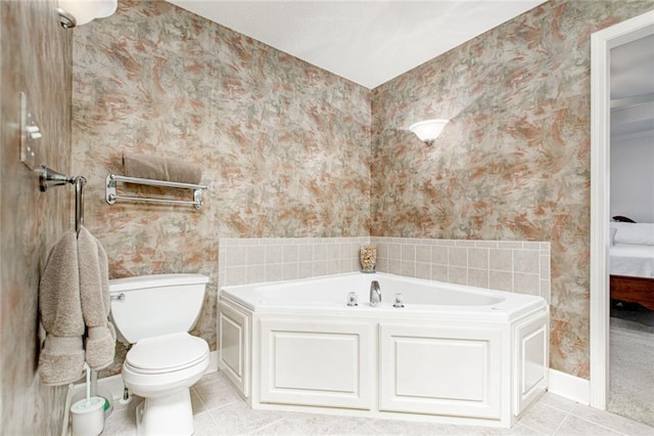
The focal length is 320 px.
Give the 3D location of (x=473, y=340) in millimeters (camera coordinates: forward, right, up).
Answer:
(1795, 819, -682)

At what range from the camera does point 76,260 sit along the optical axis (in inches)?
36.0

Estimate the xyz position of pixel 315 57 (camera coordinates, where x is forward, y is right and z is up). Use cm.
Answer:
(292, -11, 146)

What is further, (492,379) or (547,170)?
(547,170)

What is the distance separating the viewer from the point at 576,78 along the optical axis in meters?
2.08

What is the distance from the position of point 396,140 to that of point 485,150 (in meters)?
0.94

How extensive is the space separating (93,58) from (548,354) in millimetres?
3521

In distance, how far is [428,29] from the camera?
8.24 feet

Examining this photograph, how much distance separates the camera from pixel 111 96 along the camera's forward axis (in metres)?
2.06

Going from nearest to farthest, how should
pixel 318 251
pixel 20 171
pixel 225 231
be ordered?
pixel 20 171 → pixel 225 231 → pixel 318 251

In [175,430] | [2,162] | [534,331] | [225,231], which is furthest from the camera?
[225,231]

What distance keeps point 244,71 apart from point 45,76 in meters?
1.80

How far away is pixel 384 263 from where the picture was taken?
3.28 metres

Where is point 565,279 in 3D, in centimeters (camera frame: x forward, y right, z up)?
(212, 157, -41)

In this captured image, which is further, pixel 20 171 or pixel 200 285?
pixel 200 285

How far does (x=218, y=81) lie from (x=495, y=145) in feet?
7.22

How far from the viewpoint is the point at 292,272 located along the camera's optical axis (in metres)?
2.86

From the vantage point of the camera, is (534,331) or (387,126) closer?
(534,331)

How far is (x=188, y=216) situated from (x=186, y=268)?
1.24 ft

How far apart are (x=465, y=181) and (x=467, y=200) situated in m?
0.15

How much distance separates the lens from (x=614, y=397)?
80.1 inches

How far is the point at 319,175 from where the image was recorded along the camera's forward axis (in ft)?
10.2

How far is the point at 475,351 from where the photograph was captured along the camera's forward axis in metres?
1.79
